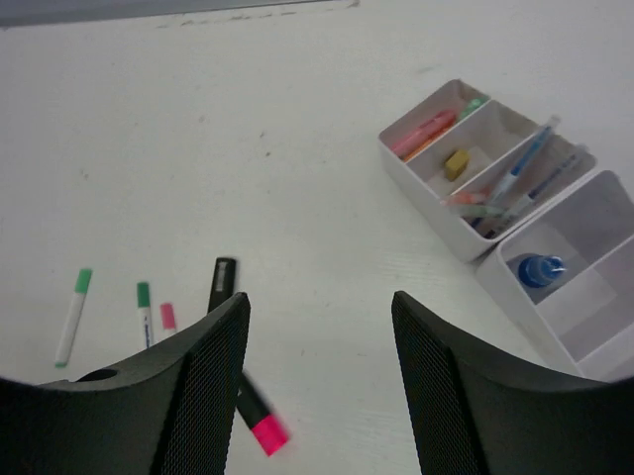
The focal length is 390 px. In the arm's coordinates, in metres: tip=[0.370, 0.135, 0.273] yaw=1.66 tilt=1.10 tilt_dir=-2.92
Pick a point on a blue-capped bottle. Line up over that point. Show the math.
Blue-capped bottle: pixel (540, 269)
Where the gripper would land: (387, 311)
Error right in the picture ~ 0.115 m
Error up in the picture ~ 0.024 m
Picture right, in the arm's axes = (cos(yaw), sin(yaw)) = (cos(1.66), sin(1.66)) = (-0.089, 0.996)
Picture up, in the arm's axes = (-sin(yaw), cos(yaw)) = (-0.996, -0.089)
Move = error right * picture right + error up * picture up = 0.115 * (-0.089, 0.996) + 0.024 * (-0.996, -0.089) = (-0.034, 0.112) m
New position = tip + move = (0.370, 0.135) + (-0.034, 0.112) = (0.336, 0.247) m
Distance to move = sqrt((-0.034)**2 + 0.112**2) = 0.117 m
Lined up before the move (within 0.02 m)? 0.117 >= 0.02, so no
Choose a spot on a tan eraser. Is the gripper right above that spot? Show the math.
Tan eraser: pixel (455, 164)
Where the gripper would land: (387, 311)
Error right in the picture ~ 0.073 m
Error up in the picture ~ 0.139 m
Picture right, in the arm's axes = (cos(yaw), sin(yaw)) = (cos(1.66), sin(1.66)) = (-0.089, 0.996)
Picture up, in the arm's axes = (-sin(yaw), cos(yaw)) = (-0.996, -0.089)
Move = error right * picture right + error up * picture up = 0.073 * (-0.089, 0.996) + 0.139 * (-0.996, -0.089) = (-0.145, 0.060) m
New position = tip + move = (0.370, 0.135) + (-0.145, 0.060) = (0.225, 0.195) m
Distance to move = sqrt((-0.145)**2 + 0.060**2) = 0.157 m
Lined up (within 0.02 m)? 0.157 >= 0.02, so no
